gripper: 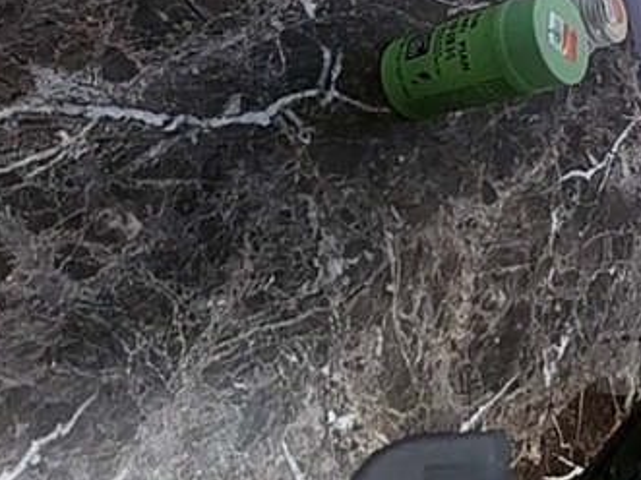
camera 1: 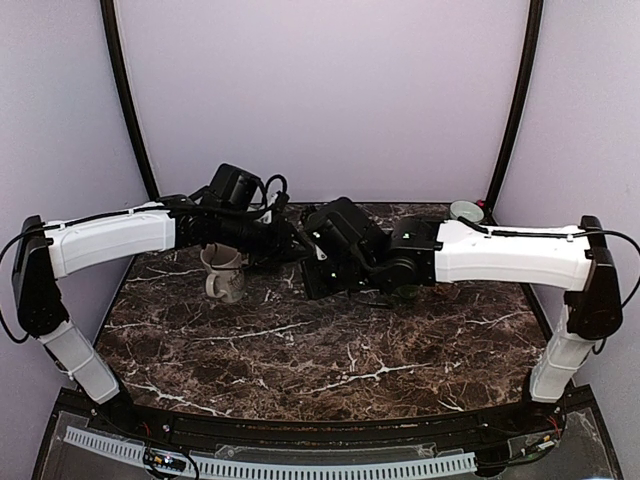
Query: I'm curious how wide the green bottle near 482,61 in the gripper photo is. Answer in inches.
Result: 1.8in
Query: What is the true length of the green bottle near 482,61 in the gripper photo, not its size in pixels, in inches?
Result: 4.6in
